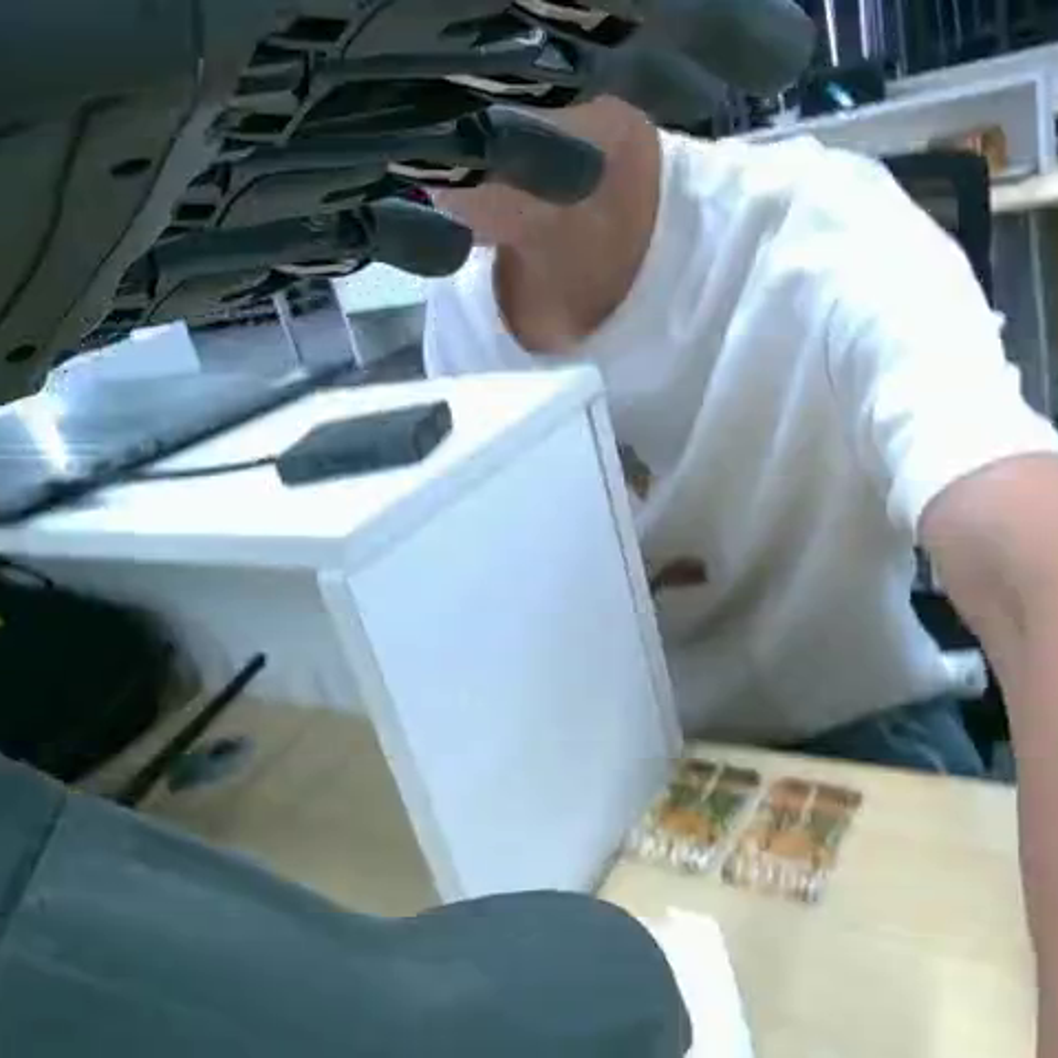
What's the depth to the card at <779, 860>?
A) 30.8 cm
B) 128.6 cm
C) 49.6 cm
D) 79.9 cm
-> C
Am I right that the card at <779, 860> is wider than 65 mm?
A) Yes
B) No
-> B
